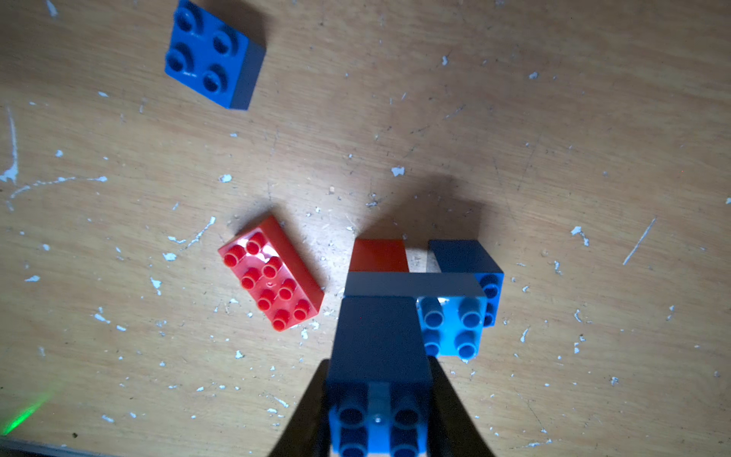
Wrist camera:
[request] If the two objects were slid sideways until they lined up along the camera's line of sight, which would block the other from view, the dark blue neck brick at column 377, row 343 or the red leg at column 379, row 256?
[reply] The dark blue neck brick.
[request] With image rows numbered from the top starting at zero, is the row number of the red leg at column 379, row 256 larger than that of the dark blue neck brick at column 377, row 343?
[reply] No.
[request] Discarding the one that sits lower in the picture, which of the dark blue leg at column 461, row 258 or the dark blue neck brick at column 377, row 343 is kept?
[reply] The dark blue leg.
